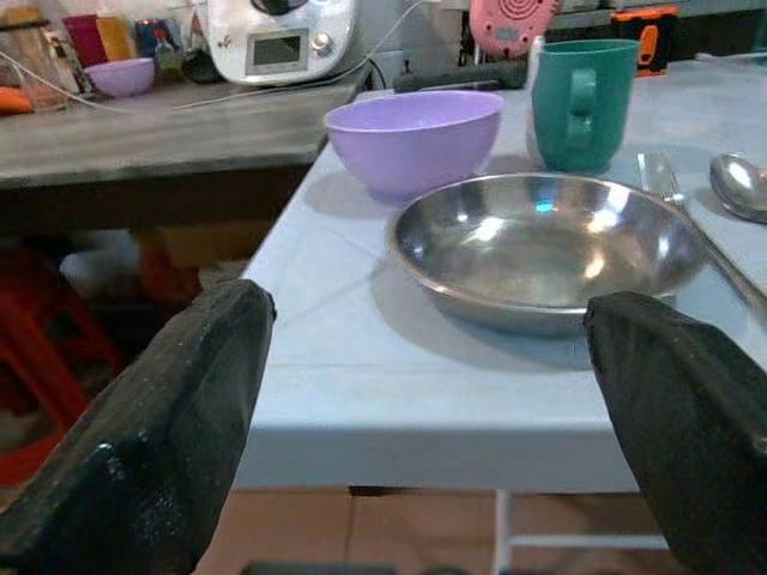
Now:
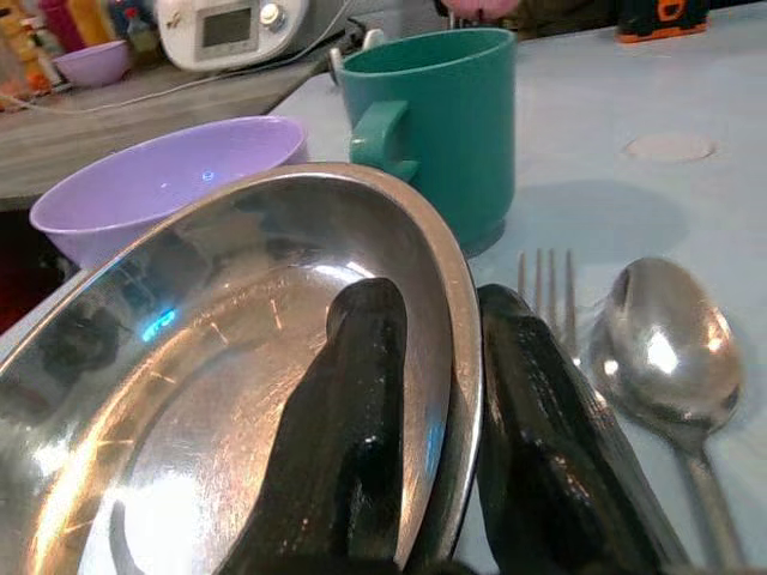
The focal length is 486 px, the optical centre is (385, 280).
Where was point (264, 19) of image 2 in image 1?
[315, 45]
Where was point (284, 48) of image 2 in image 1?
[330, 70]
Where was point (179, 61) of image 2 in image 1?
[227, 75]
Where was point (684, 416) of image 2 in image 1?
out of view
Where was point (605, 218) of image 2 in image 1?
[674, 158]
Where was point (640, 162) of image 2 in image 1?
[674, 135]
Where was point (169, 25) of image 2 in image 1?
[220, 45]
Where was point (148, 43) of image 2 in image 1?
[170, 63]
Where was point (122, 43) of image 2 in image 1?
[150, 60]
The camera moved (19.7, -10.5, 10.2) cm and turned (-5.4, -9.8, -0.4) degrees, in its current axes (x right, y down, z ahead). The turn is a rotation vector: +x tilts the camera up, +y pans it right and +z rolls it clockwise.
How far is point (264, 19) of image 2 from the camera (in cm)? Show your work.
Same point in image 1: (315, 45)
Lens distortion: small
Without the rotation = (315, 45) rotated by (5.4, 9.8, 0.4) degrees = (399, -12)
Disparity in x = 399 - 264 = 135 px
Pixels from centre = 399 - 385 = 14 px
Depth = (focal length × move right - pixels from centre × move ahead) / disparity = (486 × 19.7 - 14 × 10.2) / 135 = (9574.2 - 142.8) / 135 = 9431.4 / 135 = 69.9 cm
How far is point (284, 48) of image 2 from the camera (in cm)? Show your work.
Same point in image 1: (330, 70)
Lens distortion: small
Without the rotation = (330, 70) rotated by (5.4, 9.8, 0.4) degrees = (415, 14)
Disparity in x = 415 - 284 = 131 px
Pixels from centre = 415 - 385 = 30 px
Depth = (focal length × move right - pixels from centre × move ahead) / disparity = (486 × 19.7 - 30 × 10.2) / 131 = (9574.2 - 306) / 131 = 9268.2 / 131 = 70.7 cm
